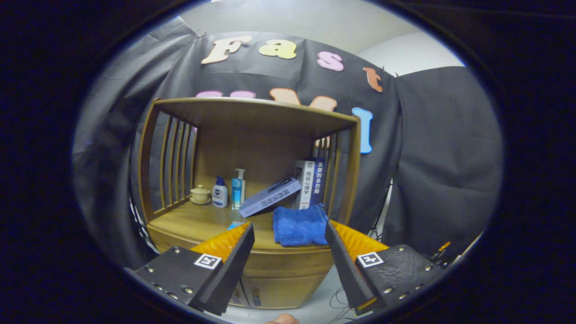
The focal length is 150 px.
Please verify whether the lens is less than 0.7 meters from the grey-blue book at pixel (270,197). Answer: Yes.
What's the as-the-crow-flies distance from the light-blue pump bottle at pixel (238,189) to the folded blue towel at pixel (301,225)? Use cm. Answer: Around 30.9 centimeters.
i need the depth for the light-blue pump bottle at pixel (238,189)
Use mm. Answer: Around 540 millimeters.
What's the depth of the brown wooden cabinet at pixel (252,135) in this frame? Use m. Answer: Around 0.618 meters.
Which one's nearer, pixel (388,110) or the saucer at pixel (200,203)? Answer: The saucer at pixel (200,203).
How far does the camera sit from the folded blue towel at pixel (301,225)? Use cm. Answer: Around 34.9 centimeters.
